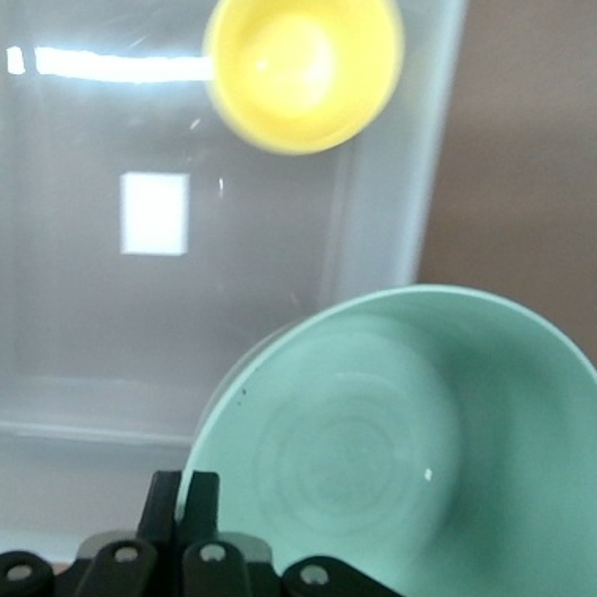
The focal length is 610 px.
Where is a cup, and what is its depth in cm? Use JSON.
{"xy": [304, 41], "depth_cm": 31.9}
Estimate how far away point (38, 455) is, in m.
0.37
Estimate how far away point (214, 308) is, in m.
0.36
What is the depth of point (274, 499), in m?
0.20
